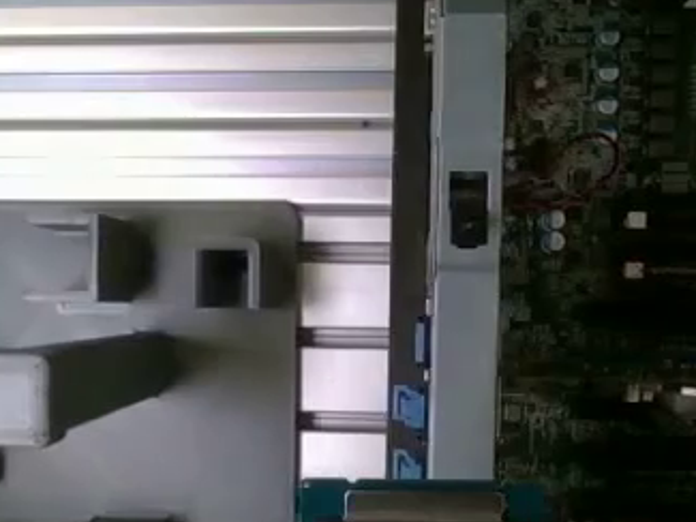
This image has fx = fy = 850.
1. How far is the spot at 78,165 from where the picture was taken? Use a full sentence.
The depth of the spot at 78,165 is 16.0 inches.
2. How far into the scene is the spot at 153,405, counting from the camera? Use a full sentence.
Along the camera's viewing axis, the spot at 153,405 is 15.5 inches out.
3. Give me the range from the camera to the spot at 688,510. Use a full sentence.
Relative to the camera, the spot at 688,510 sits at a depth of 14.0 inches.
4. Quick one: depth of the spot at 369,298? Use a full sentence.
In camera coordinates, the spot at 369,298 has a depth of 15.4 inches.
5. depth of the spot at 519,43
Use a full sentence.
The image puts the spot at 519,43 at a depth of 14.6 inches.
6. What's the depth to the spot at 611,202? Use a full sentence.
From the lens, the spot at 611,202 is about 14.3 inches away.
